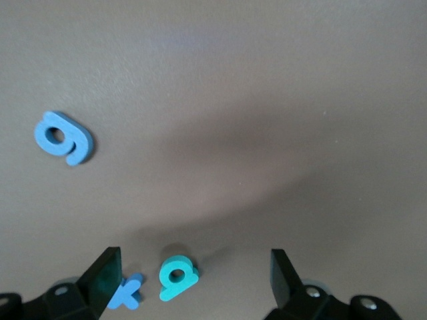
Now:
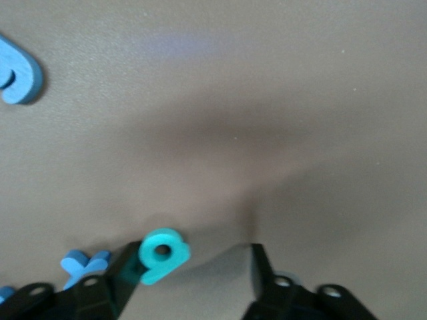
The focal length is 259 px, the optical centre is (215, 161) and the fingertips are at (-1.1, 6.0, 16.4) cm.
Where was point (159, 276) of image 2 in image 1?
[174, 294]
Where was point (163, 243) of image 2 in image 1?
[177, 268]
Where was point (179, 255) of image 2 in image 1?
[190, 277]
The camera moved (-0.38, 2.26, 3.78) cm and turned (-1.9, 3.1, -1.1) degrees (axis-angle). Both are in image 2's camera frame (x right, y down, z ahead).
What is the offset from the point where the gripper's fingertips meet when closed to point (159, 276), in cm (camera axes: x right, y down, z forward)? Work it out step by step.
In image 1: (174, 294)
Lens distortion: small
Corrected for the turn = (174, 294) rotated by (1.9, -3.1, 1.1) degrees = (158, 284)
Disparity in y = 284 - 276 = 8 px, too small to triangulate
Depth ≈ 14.9 cm
Right of the camera = (x - centre x) * depth / focal length = (159 - 215) * 14.9 / 259 = -3.2 cm
Down from the camera = (y - centre y) * depth / focal length = (276 - 161) * 14.9 / 259 = 6.6 cm
From the fingertips = (right, down, depth) - fingertips = (-3.2, 6.6, 14.9) - (-1.1, 6.0, 16.4) = (-2.1, 0.6, -1.5) cm
If I closed now, would that point be between the fingertips? maybe
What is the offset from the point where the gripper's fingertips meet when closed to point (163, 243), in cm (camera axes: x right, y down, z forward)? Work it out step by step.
In image 1: (177, 268)
Lens distortion: small, but the shift is too small to rely on once the turn is undone
Depth ≈ 14.5 cm
Right of the camera = (x - centre x) * depth / focal length = (163 - 215) * 14.5 / 259 = -2.9 cm
Down from the camera = (y - centre y) * depth / focal length = (243 - 161) * 14.5 / 259 = 4.6 cm
From the fingertips = (right, down, depth) - fingertips = (-2.9, 4.6, 14.5) - (-1.1, 6.0, 16.4) = (-1.8, -1.4, -1.9) cm
If I closed now, would that point be between the fingertips? maybe
